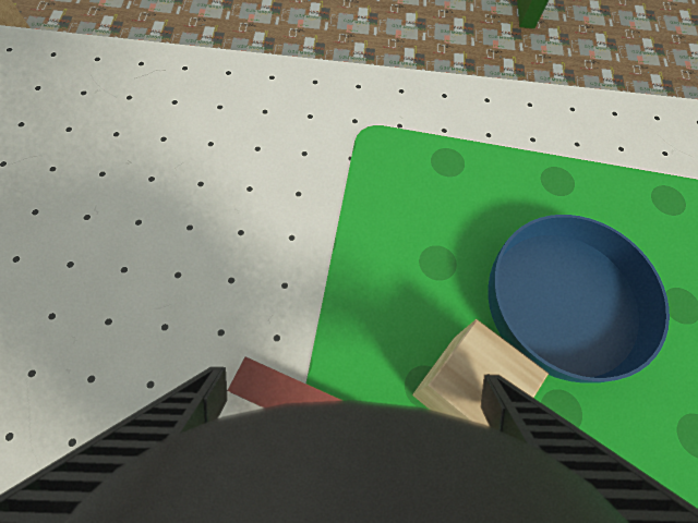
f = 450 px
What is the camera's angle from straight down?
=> 23 degrees.
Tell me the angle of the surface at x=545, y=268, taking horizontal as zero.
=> 0 degrees.
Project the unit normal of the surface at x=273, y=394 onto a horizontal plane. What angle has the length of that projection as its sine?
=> 0 degrees.
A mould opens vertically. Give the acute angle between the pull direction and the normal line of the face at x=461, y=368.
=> 0 degrees.
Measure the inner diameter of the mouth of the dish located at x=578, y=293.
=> 6cm.
